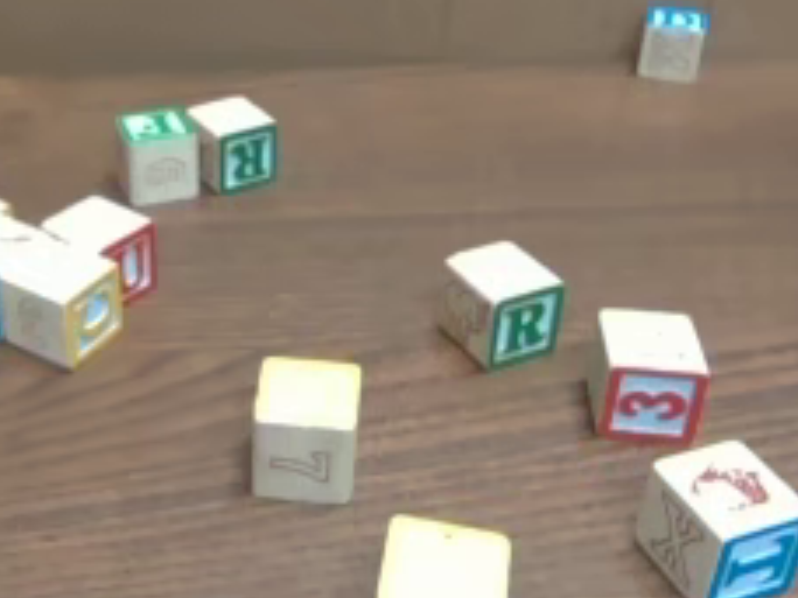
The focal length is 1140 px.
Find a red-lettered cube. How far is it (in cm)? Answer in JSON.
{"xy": [96, 225], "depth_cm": 41.9}
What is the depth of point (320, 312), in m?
0.423
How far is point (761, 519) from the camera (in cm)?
29.3
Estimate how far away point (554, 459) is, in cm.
35.5
